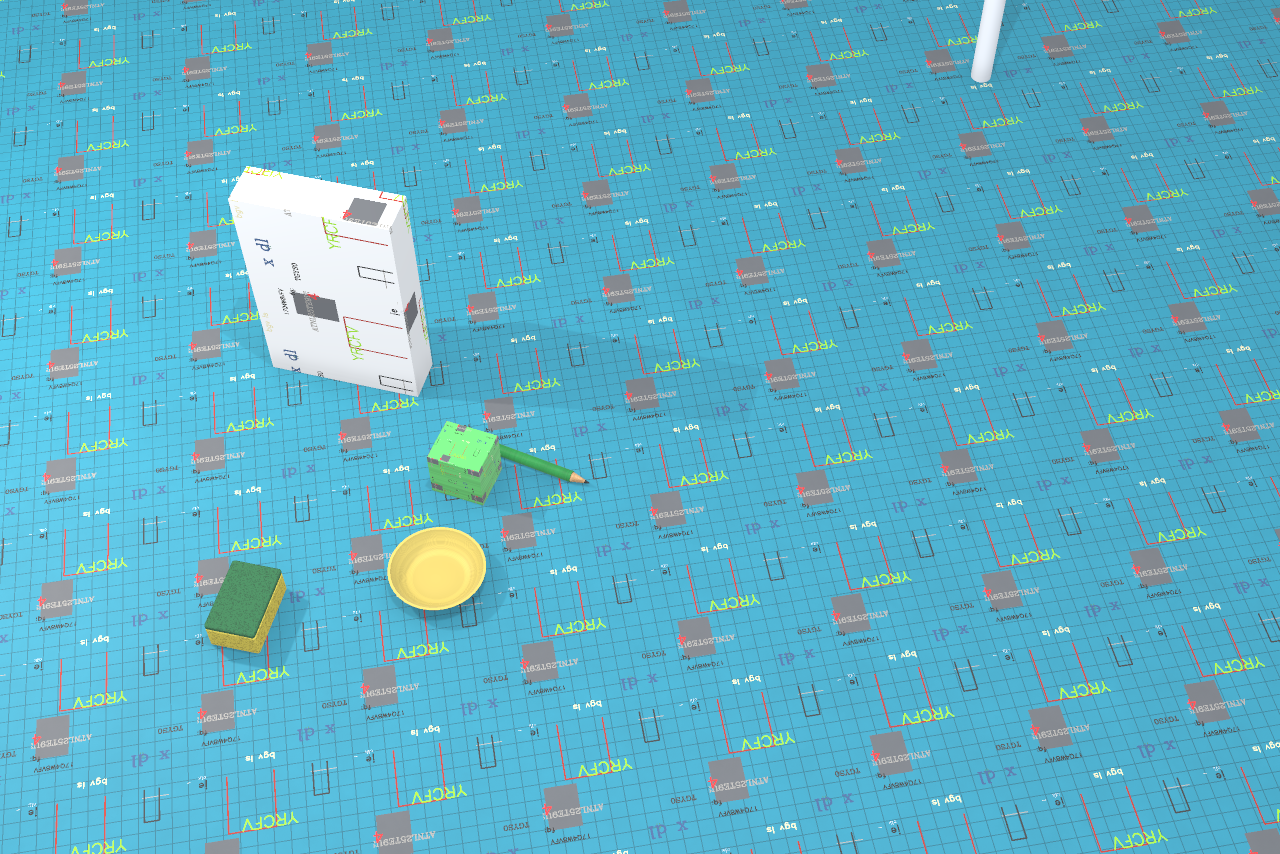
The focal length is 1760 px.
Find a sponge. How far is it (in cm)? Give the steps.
Pixel: (245, 606)
Opposite edges: (228, 647), (262, 566)
Apparent span = √((262 - 228)² + (647 - 566)²) = 88 px
Physical span ≈ 9.6 cm
Depth = focal length × physical span / apparent span = 1760 × 9.6 / 88 = 192.0 cm
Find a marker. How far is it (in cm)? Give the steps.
Pixel: (540, 464)
Opposite edges: (500, 450), (588, 482)
Apparent span = √((588 - 500)² + (482 - 450)²) = 94 px
Physical span ≈ 11.3 cm
Depth = focal length × physical span / apparent span = 1760 × 11.3 / 94 = 211.6 cm
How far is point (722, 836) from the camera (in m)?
1.799
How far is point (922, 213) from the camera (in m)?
2.333
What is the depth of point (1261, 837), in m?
1.794
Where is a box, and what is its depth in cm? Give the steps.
Pixel: (464, 462)
Opposite edges: (429, 452), (499, 473)
Apparent span = √((499 - 429)² + (473 - 452)²) = 73 px
Physical span ≈ 8.8 cm
Depth = focal length × physical span / apparent span = 1760 × 8.8 / 73 = 212.2 cm
